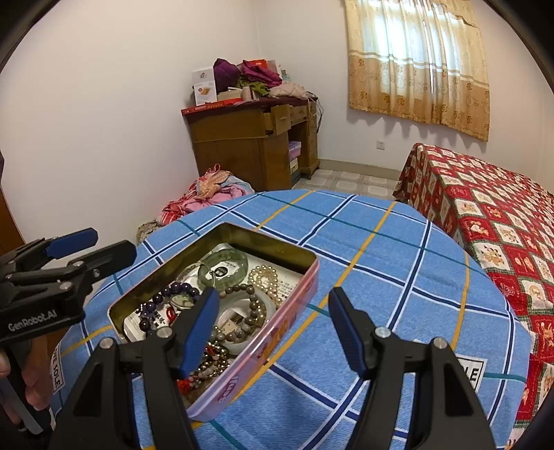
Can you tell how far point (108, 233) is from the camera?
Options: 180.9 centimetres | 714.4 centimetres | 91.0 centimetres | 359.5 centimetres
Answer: 91.0 centimetres
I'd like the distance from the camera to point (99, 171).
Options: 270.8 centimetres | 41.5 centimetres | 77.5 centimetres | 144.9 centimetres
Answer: 77.5 centimetres
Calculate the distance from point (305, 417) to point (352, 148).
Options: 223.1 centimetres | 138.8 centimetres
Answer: 223.1 centimetres
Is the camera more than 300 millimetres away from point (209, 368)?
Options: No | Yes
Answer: No
